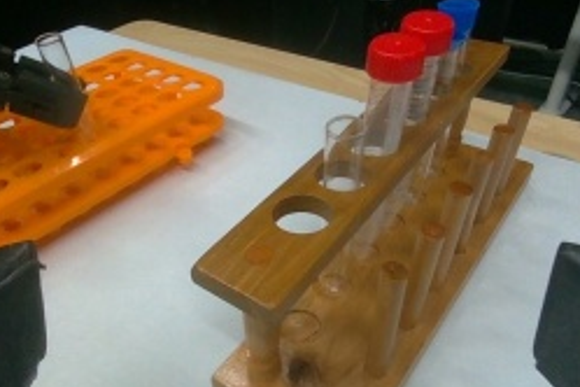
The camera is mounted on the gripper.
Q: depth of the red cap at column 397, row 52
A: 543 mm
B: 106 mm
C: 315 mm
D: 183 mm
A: D
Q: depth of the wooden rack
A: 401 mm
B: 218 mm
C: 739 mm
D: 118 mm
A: B
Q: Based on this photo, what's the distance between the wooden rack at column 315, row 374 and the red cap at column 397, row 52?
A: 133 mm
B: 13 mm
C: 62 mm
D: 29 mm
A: A
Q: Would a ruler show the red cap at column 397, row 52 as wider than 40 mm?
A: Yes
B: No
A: B
